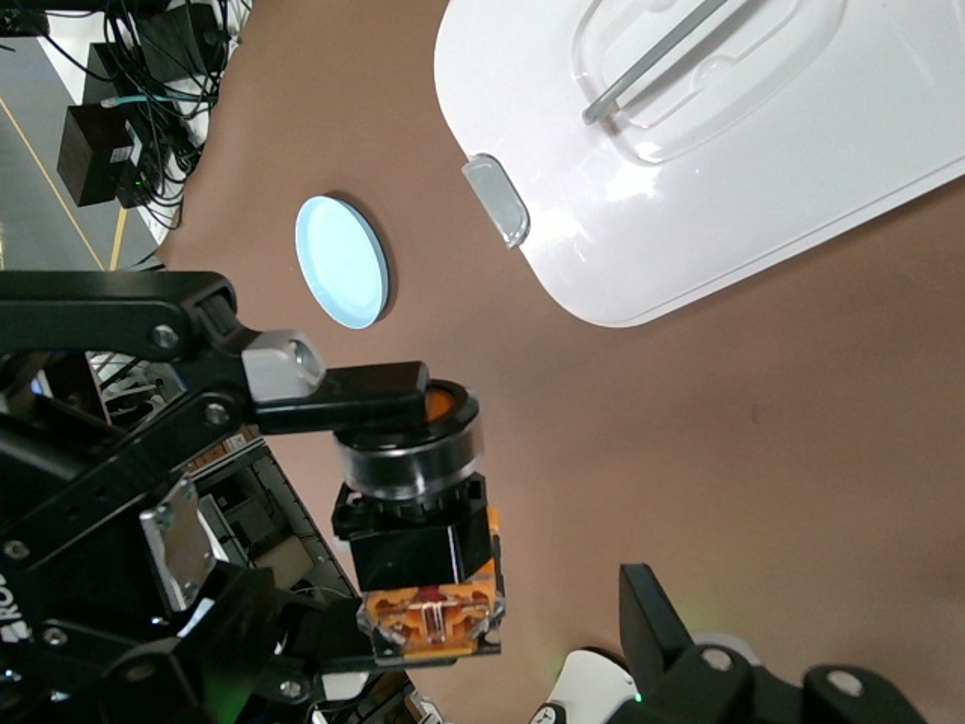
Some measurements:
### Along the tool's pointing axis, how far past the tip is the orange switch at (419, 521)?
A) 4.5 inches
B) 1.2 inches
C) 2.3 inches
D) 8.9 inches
C

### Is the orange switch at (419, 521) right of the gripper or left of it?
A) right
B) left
B

